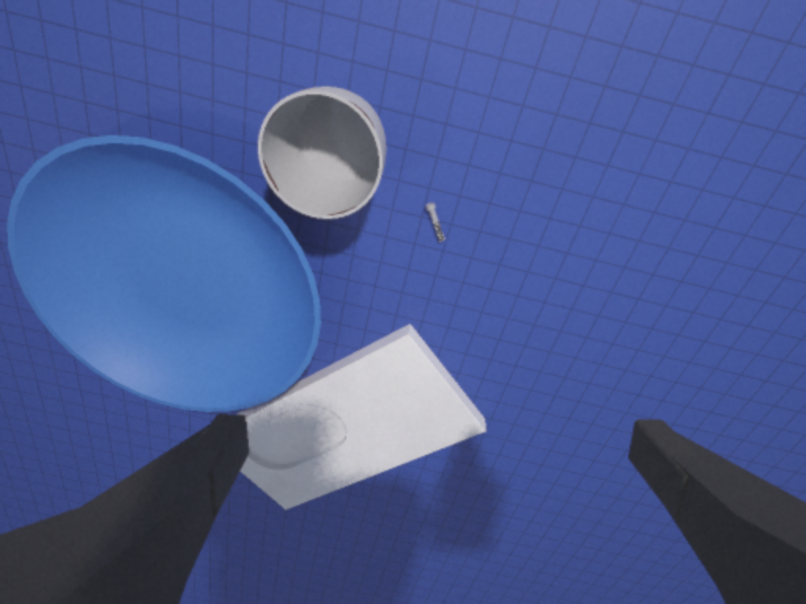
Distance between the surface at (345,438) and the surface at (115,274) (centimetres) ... 16
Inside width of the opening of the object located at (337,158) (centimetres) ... 4
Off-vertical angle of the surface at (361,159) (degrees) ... 90
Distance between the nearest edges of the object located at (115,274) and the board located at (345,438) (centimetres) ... 2
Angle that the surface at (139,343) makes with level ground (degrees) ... 34
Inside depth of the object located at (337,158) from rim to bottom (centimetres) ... 3
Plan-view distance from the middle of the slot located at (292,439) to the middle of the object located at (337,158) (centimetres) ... 19
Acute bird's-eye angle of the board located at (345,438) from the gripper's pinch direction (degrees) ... 36
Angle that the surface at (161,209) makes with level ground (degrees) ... 0
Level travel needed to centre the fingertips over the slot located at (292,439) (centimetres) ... 17
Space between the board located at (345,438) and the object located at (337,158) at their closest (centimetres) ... 8
